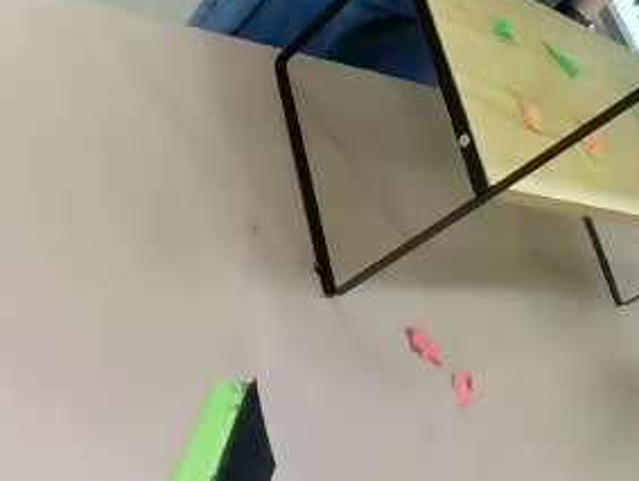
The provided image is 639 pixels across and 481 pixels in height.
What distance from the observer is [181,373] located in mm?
494

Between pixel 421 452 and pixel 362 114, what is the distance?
0.312 metres

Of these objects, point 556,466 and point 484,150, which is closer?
point 484,150

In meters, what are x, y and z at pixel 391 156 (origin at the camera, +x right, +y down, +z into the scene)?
(0.064, -0.075, 0.725)

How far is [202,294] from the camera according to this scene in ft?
1.746

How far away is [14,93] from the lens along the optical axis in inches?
20.38

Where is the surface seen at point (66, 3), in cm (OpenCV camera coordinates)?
(-19.5, -17.6, 58.2)

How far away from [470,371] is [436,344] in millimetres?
38

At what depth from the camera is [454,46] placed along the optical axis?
525 millimetres

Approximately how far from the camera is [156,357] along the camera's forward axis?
0.489 metres

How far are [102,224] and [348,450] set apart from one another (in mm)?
219

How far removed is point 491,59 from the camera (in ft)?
1.796

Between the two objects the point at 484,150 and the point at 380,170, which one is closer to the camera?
the point at 484,150

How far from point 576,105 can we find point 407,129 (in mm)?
203

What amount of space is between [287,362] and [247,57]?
276mm

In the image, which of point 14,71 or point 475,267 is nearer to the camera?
point 14,71

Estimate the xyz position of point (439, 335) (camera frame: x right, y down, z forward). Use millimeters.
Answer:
(95, 77, 647)

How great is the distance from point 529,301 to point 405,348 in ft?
0.595

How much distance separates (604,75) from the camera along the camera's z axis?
0.655 m

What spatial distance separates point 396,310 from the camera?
630 millimetres

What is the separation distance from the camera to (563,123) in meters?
0.564
